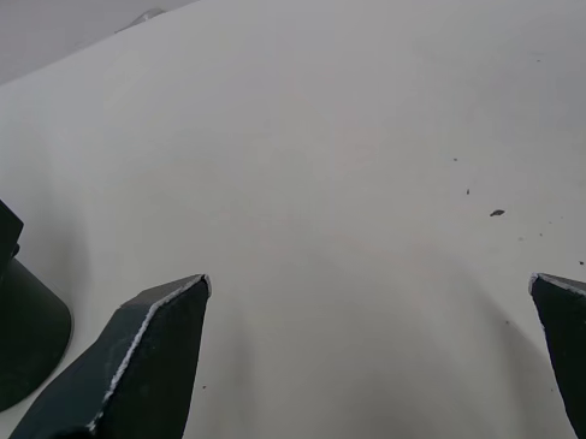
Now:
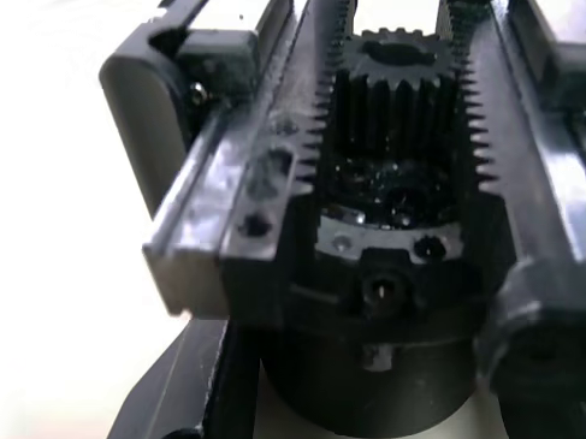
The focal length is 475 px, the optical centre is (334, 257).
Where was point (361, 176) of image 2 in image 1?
out of view
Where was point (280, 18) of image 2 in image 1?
out of view
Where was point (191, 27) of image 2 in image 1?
out of view
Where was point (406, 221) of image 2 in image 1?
out of view
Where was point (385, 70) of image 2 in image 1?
out of view
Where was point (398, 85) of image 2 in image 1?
out of view
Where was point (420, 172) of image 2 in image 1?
out of view
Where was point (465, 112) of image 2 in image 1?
out of view
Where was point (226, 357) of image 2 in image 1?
on the gripper
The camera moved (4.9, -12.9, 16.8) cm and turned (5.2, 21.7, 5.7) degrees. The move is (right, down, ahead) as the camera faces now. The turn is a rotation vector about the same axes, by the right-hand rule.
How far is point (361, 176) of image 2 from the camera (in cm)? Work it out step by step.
Same point in image 1: out of view, so can't triangulate
Estimated depth: about 6.3 cm
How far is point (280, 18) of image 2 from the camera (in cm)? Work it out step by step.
Same point in image 1: out of view, so can't triangulate
Estimated depth: about 6.1 cm
